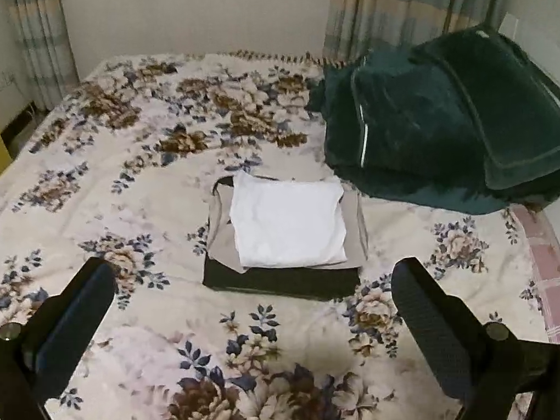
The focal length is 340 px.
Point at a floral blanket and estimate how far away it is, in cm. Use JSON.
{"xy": [201, 394], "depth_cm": 49.4}
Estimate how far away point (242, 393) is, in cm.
49.8
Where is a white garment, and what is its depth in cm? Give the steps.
Position in the image: (286, 223)
Endpoints: (231, 220), (343, 218)
Span in the image = sqrt((343 - 231)^2 + (220 - 218)^2) = 112 px
Actual span ≈ 20.8 cm
Depth = focal length * actual span / span in the image = 340 * 20.8 / 112 = 63.1 cm
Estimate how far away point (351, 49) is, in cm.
153.7
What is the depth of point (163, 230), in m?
0.765
